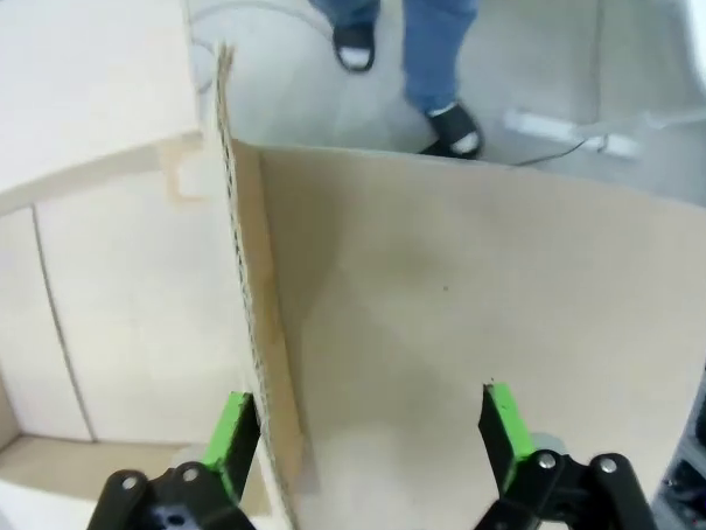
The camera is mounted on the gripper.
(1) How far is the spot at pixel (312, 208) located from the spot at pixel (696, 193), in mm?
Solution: My estimate is 1379 millimetres.
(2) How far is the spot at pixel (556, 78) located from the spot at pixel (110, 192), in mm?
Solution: My estimate is 1179 millimetres.
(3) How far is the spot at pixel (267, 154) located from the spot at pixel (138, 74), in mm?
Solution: My estimate is 130 millimetres.
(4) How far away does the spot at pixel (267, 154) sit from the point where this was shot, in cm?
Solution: 30.2 centimetres.
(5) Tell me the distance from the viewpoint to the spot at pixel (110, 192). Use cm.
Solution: The depth is 30.8 centimetres.
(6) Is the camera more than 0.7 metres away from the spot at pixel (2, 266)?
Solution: no
